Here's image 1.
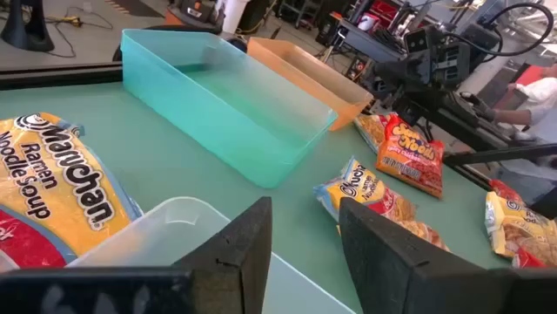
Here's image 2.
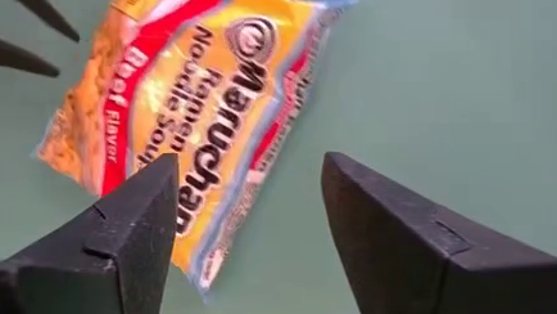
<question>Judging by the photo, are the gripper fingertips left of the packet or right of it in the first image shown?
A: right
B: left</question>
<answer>B: left</answer>
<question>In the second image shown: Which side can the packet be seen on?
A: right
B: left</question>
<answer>B: left</answer>
